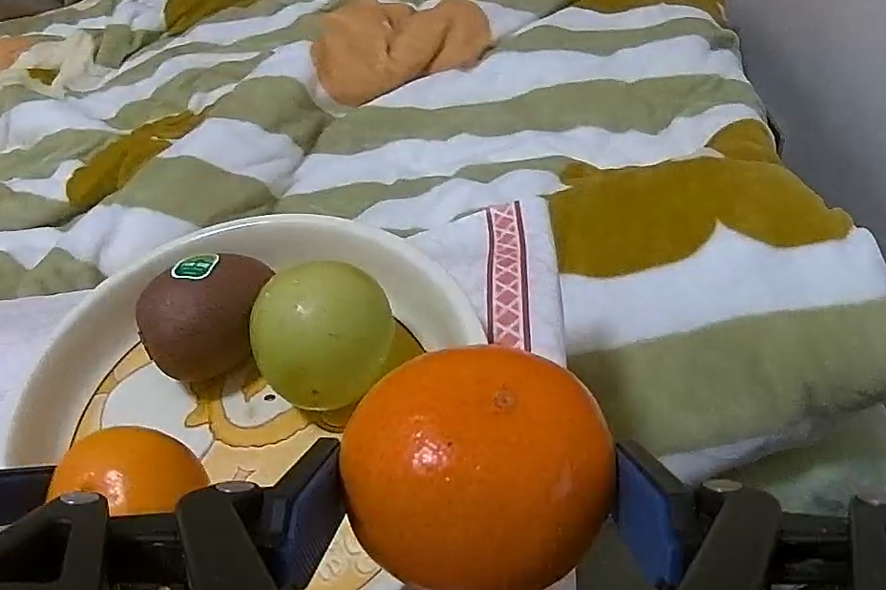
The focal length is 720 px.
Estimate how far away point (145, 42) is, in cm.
99.1
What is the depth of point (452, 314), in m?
0.26
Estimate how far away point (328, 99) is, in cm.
77.1
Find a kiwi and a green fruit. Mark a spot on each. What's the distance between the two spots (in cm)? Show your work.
Kiwi: pixel (189, 310), depth ≈ 26.7 cm
Green fruit: pixel (322, 323), depth ≈ 24.6 cm
Offset in the image plane ≈ 5.9 cm
Depth offset = 26.7 − 24.6 = 2.1 cm
Distance = √(offset in the image plane² + depth offset²) = √(5.9² + 2.1²) = 6.3 cm
